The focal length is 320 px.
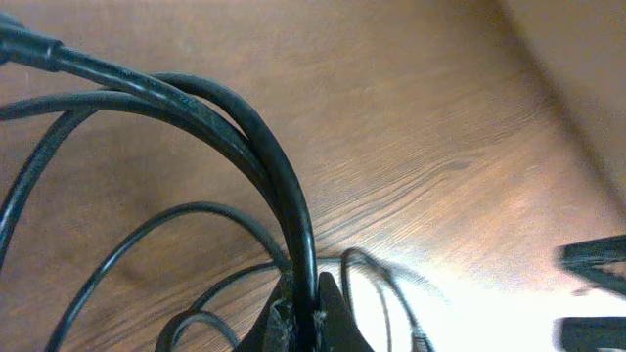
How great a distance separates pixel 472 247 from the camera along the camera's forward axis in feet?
1.24

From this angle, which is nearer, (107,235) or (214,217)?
(107,235)

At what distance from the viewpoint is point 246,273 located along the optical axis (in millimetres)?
243

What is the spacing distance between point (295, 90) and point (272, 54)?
0.04 metres

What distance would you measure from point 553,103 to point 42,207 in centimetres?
80.6

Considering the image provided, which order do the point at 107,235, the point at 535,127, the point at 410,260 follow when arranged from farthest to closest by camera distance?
the point at 535,127 > the point at 410,260 > the point at 107,235

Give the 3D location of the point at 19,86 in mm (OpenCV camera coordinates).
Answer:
(-200, -61, 214)

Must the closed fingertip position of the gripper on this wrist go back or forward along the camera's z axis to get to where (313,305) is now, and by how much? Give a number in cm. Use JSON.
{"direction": "back", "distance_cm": 1.9}

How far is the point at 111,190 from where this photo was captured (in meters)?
0.22

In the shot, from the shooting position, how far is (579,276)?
0.20m

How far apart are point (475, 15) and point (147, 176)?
2.116 feet

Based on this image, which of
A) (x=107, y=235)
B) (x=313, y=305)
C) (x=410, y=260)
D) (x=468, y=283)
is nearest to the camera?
(x=313, y=305)

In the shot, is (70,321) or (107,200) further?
(107,200)

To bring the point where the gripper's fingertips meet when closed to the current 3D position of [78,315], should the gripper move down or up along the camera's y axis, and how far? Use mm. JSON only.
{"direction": "down", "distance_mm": 50}

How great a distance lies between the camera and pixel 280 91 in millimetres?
317

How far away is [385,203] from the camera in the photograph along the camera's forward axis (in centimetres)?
33.3

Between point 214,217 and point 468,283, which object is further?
point 468,283

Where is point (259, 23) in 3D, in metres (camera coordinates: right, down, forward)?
(-0.057, -0.161, 0.334)

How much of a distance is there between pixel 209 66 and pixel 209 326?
21.7 cm

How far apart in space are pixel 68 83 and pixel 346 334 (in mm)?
268

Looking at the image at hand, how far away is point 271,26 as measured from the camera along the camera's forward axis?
0.34 metres

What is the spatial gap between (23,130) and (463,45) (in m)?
0.58

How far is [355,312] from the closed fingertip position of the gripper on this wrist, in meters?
0.20

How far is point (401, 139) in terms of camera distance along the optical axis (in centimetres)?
37.9

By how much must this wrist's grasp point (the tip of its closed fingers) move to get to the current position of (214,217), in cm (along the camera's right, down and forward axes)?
(-7.6, -0.2, 15.1)

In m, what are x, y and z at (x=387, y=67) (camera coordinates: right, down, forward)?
(0.096, -0.142, 0.413)

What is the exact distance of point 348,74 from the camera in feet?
1.22
